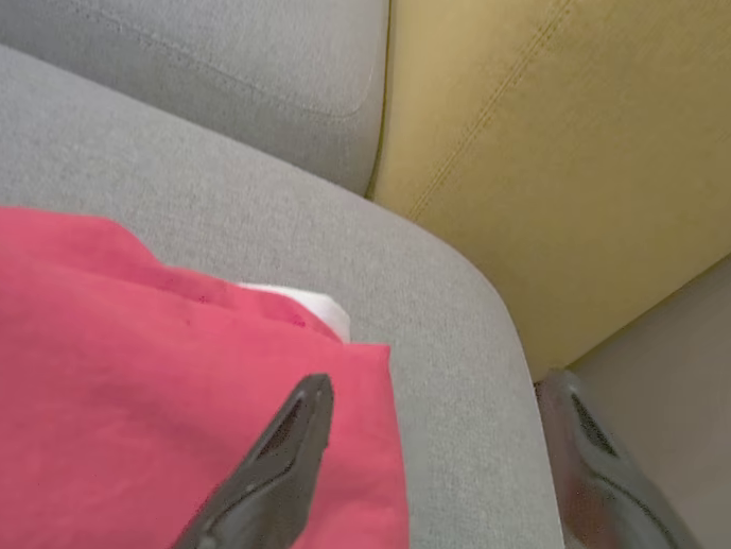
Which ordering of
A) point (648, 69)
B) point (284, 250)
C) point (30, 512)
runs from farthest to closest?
point (648, 69), point (284, 250), point (30, 512)

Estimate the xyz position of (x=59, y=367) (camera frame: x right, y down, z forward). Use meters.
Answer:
(-0.063, 0.020, 0.115)

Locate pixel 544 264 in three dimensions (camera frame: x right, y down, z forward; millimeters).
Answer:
(163, -9, 464)

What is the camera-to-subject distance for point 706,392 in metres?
0.452

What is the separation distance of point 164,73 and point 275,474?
392 mm

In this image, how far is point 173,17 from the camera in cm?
41.3

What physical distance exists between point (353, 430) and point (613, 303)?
429mm

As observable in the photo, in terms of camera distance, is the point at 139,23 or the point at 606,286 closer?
the point at 139,23

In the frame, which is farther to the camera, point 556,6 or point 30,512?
point 556,6

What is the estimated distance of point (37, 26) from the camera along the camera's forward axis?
387mm

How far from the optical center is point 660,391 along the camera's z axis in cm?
49.1

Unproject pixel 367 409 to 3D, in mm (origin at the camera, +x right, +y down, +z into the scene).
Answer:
(1, 41, 158)

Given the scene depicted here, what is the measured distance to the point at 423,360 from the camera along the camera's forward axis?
0.279 metres

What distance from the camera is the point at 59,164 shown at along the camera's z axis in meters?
0.247

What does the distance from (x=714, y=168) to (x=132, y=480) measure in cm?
43.2

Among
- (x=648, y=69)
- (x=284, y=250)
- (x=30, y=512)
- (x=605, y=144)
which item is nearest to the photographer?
(x=30, y=512)

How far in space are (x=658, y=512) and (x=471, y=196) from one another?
1.257 feet

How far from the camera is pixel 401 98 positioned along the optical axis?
513mm

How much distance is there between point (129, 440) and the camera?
115mm

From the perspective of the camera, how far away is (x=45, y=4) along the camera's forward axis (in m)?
0.385

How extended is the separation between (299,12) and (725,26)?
13.07 inches

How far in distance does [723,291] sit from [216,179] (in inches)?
18.09

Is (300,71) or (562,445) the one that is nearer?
(562,445)
